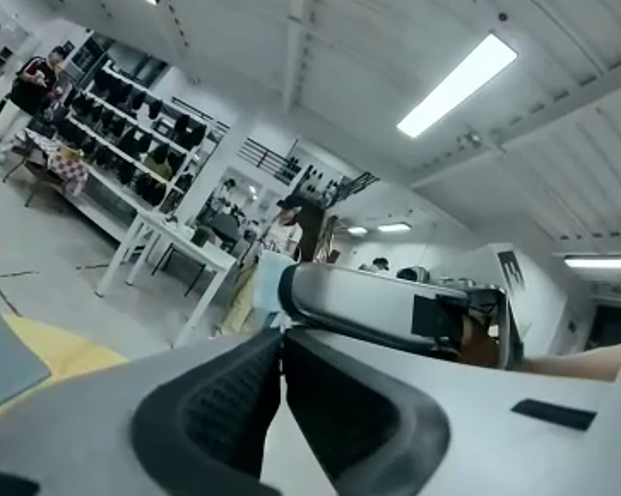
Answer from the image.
In camera coordinates, the surface at [298, 108] has a depth of 334 cm.
By my estimate, the surface at [334, 112] is 312 cm from the camera.
The surface at [94, 93] lies at roughly 241 cm from the camera.
The depth of the surface at [132, 236] is 170 cm.
For the surface at [284, 11] versus the surface at [466, 212], closer to the camera is the surface at [284, 11].
